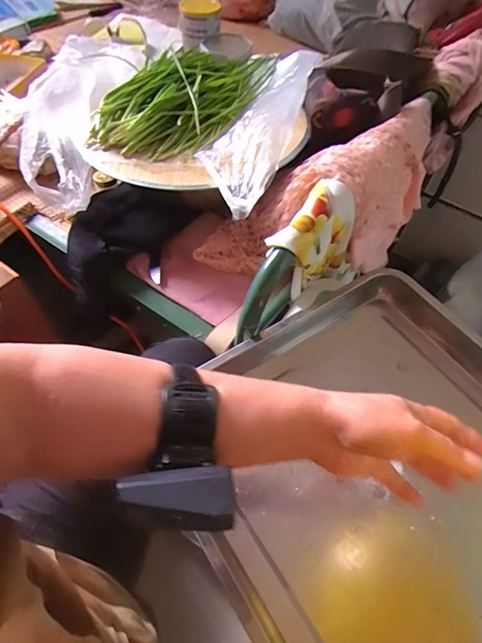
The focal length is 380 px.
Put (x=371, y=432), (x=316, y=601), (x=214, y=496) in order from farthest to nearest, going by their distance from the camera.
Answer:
1. (x=316, y=601)
2. (x=371, y=432)
3. (x=214, y=496)

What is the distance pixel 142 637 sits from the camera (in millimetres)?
337

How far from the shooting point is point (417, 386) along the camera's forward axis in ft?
1.574

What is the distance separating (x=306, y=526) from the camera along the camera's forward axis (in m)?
0.522

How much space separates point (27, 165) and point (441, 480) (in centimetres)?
65.3

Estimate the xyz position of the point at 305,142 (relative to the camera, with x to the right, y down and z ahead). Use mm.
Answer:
(98, -271, 579)

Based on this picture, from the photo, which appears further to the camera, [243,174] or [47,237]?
[47,237]

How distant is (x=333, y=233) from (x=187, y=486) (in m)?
0.343

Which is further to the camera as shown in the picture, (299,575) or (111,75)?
(111,75)

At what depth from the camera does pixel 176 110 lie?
1.882 feet

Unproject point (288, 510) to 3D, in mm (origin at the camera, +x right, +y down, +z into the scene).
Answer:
(65, 259, 525)

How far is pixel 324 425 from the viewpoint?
283 mm

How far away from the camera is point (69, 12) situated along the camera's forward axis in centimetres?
87.3

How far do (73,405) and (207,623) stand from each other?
0.629 m

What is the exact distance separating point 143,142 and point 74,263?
0.207 metres

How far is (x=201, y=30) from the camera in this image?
90.3 cm

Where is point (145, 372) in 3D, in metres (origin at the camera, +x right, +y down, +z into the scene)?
(-0.066, 0.035, 0.262)

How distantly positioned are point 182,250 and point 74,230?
0.572ft

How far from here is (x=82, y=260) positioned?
580mm

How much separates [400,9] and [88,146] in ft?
2.581

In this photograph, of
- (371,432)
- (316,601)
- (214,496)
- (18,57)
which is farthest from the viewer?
(18,57)

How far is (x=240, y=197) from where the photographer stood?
50.1 cm

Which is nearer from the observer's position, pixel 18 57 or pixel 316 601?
pixel 316 601
